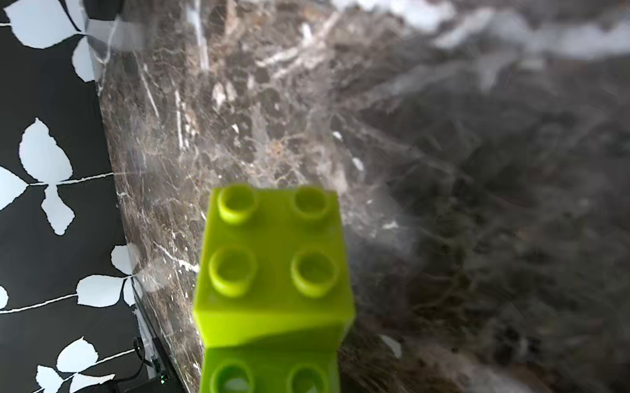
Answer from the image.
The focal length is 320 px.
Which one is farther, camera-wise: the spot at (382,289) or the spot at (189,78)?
the spot at (189,78)
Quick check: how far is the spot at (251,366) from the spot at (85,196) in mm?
659 mm
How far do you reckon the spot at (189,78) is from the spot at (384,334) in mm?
173 mm
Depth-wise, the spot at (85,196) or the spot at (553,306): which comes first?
the spot at (553,306)
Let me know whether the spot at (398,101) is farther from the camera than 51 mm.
yes
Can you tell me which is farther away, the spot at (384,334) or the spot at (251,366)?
the spot at (384,334)
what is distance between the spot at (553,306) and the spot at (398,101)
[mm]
54 mm
